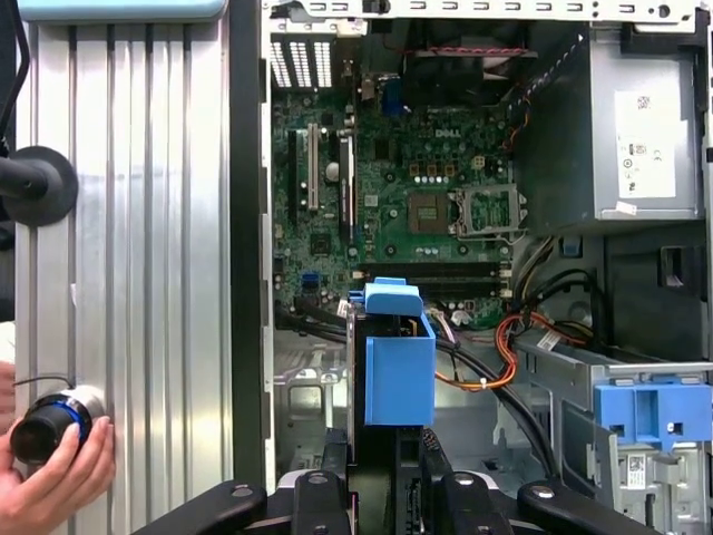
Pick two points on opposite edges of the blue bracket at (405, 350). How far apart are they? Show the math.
True span ≈ 2.0 cm
Endpoints: (366, 356), (434, 347)
Apparent span = √((434 - 366)² + (356 - 347)²) = 69 px
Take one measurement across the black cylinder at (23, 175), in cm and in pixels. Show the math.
True span ≈ 3.4 cm
Endpoints: (23, 163), (23, 198)
Apparent span = 198 - 163 = 35 px
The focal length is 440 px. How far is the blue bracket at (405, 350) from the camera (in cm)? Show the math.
Depth = focal length × true span / apparent span = 440 × 2.0 / 69 = 12.8 cm
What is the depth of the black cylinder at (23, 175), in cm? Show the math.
Depth = focal length × true span / apparent span = 440 × 3.4 / 35 = 42.7 cm
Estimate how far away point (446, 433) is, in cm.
46.8
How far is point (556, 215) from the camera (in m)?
0.374
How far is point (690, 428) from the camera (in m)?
0.304
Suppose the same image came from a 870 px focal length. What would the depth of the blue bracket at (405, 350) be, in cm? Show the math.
Depth = focal length × true span / apparent span = 870 × 2.0 / 69 = 25.2 cm
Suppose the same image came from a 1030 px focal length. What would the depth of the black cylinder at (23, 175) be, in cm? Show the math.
Depth = focal length × true span / apparent span = 1030 × 3.4 / 35 = 100.1 cm
